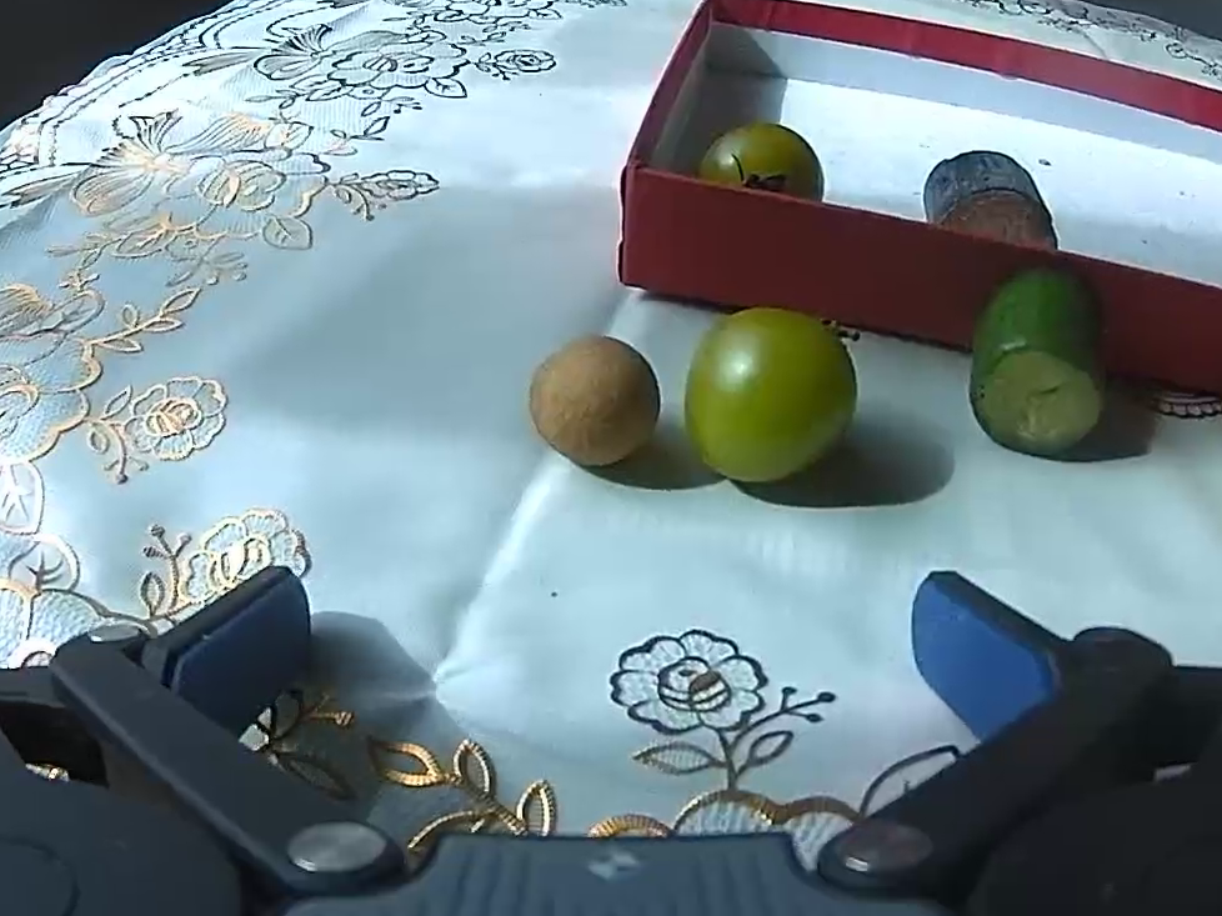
- Mirror the photo across its vertical centre line. From the small round brown fruit at (591, 401), which way is the dark green fruit at (1036, 368) now, left or right?
- Left
- If the robot shifts sideways to the camera's left, does it go toward or away from the dark green fruit at (1036, 368)?
- Away from
